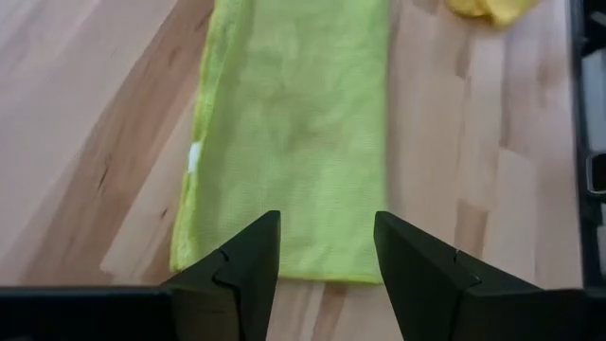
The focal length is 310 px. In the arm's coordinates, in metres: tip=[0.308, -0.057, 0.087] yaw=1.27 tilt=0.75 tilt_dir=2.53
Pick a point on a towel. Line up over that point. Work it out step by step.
Towel: at (287, 152)
Where the gripper would land: (277, 255)
Error right in the picture ≈ 0.005 m
Error up in the picture ≈ 0.075 m
Picture right, in the arm's axes = (cos(yaw), sin(yaw)) = (cos(1.27), sin(1.27)) = (0.296, 0.955)
Picture up, in the arm's axes = (-sin(yaw), cos(yaw)) = (-0.955, 0.296)
Move = error right × picture right + error up × picture up = 0.005 × (0.296, 0.955) + 0.075 × (-0.955, 0.296) = (-0.070, 0.027) m
New position = tip + move = (0.308, -0.057) + (-0.070, 0.027) = (0.238, -0.030) m
Length of the move = √((-0.070)² + 0.027²) = 0.075 m
Lined up before the move (within 0.02 m)? 0.075 ≥ 0.02, so no
